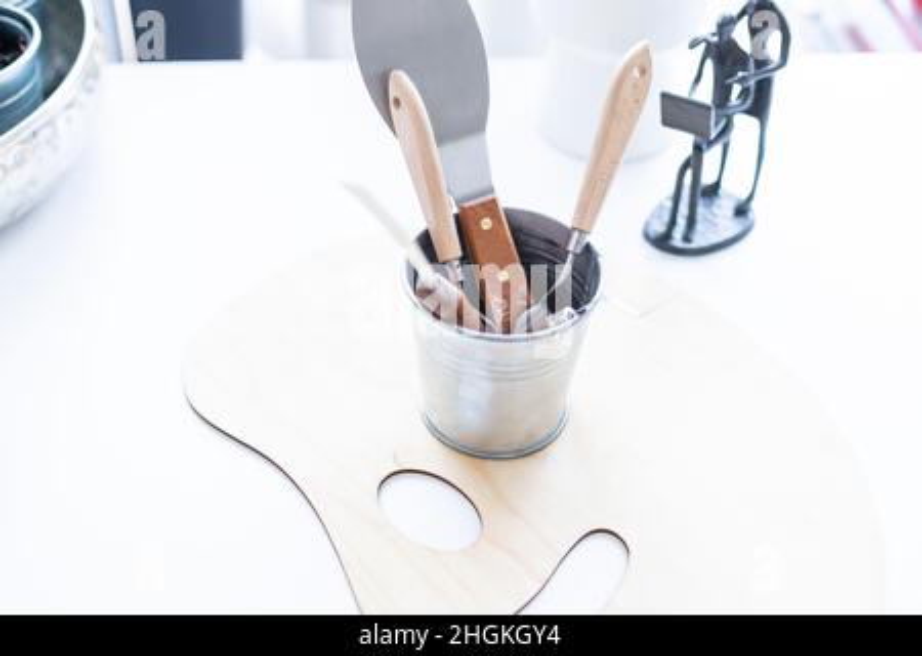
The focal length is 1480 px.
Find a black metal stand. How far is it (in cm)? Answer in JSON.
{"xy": [705, 228], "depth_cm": 97.9}
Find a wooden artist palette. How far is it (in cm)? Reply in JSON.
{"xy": [615, 464], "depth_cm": 82.7}
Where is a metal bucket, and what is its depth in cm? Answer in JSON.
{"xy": [507, 365], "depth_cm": 76.3}
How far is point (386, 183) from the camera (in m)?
1.03
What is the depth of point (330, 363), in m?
0.88
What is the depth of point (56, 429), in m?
0.84
